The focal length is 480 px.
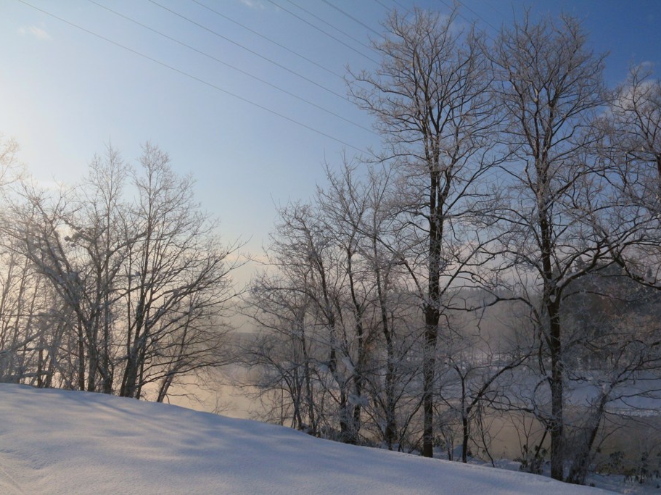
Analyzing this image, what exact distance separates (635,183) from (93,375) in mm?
14481

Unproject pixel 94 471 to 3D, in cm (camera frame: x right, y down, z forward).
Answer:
(-140, 133, 290)

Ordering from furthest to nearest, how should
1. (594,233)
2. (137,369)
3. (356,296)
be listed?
(137,369)
(356,296)
(594,233)

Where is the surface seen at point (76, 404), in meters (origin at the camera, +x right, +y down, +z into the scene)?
(-2.91, 1.80, 5.60)

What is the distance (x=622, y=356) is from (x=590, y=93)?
6072mm

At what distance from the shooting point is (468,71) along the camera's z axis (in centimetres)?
1207

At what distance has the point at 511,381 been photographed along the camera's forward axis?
10407 mm

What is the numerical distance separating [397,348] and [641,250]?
5.67 metres

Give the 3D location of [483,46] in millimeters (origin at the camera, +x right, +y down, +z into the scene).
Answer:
(3908, -5124, 12169)

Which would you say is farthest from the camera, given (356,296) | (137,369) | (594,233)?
(137,369)

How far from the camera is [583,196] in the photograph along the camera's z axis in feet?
33.3

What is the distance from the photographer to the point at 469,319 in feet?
36.5

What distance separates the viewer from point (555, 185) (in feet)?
34.2

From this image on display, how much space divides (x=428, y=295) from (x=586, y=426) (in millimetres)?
4102

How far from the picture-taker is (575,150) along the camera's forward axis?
35.4ft

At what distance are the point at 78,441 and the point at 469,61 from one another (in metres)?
11.7

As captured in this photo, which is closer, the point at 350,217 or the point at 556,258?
the point at 556,258

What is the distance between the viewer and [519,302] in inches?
432

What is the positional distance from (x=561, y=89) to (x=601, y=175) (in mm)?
2374

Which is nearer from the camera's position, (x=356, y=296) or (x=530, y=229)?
(x=530, y=229)

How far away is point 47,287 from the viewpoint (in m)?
16.5

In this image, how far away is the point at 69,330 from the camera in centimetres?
1413

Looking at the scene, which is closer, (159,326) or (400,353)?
(400,353)
